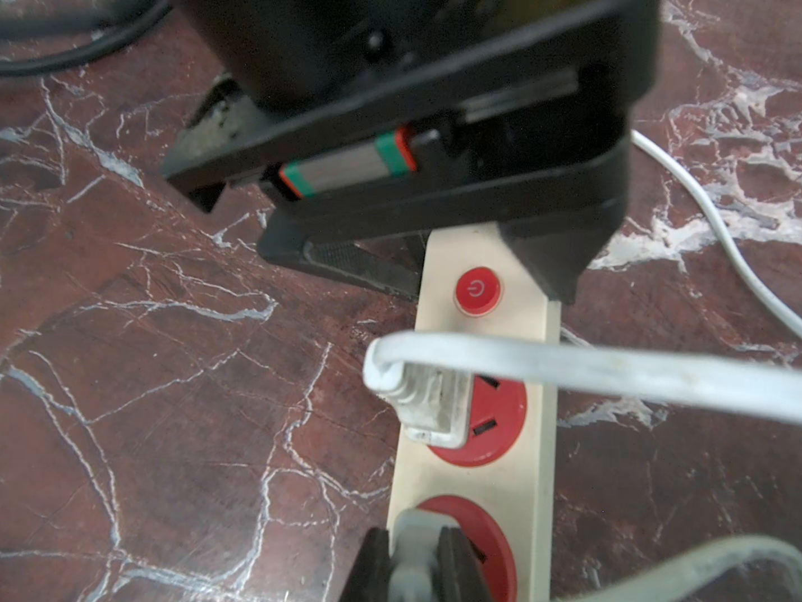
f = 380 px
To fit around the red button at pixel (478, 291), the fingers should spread 16 mm.
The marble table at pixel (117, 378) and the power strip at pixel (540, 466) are 176 mm apart.
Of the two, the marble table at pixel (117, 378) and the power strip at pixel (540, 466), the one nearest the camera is the power strip.
